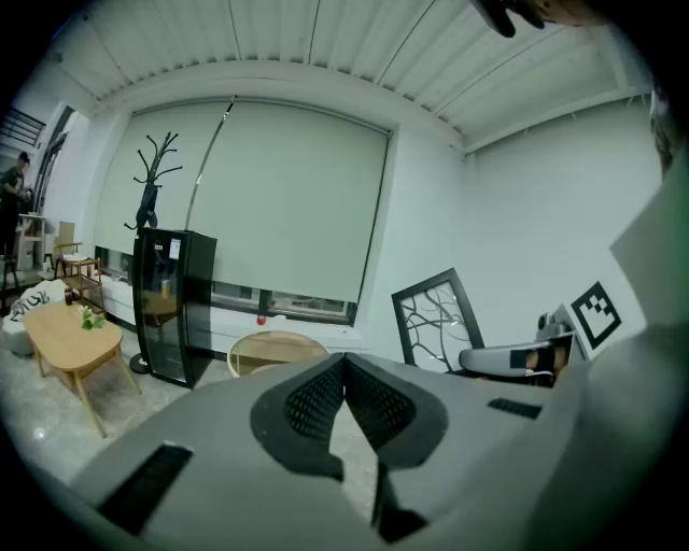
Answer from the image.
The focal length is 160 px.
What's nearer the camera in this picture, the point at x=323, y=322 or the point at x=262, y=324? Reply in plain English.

Should be the point at x=262, y=324.

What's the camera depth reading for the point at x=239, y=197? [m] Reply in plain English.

Estimated at 1.2 m.

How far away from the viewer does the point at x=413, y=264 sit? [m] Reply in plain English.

Close to 1.5 m.

